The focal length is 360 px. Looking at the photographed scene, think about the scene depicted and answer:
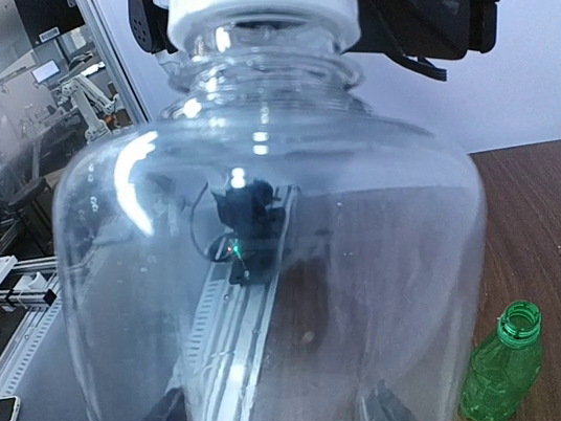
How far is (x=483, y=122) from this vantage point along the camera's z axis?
0.614 metres

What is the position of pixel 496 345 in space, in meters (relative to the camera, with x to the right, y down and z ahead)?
(0.156, 0.096, 0.210)

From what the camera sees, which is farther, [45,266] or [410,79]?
[45,266]

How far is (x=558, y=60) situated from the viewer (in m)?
0.512

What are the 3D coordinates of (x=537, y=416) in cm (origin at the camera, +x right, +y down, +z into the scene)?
(25.1, 19.8, 24.1)

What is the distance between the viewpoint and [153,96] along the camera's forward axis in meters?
0.689

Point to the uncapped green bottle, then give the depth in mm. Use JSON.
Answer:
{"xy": [503, 376], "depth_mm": 203}

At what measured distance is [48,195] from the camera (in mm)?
2225

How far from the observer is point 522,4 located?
18.45 inches

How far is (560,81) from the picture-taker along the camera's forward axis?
0.534 metres

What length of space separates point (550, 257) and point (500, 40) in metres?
0.402

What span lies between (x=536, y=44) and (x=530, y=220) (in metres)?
0.359

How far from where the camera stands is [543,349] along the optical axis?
0.957 ft

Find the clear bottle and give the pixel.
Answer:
(268, 281)

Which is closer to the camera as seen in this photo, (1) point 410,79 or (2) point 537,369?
(2) point 537,369

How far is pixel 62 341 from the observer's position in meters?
0.532

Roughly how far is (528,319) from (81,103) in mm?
1442

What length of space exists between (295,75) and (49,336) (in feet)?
2.373

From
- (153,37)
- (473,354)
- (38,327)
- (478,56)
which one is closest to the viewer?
(473,354)
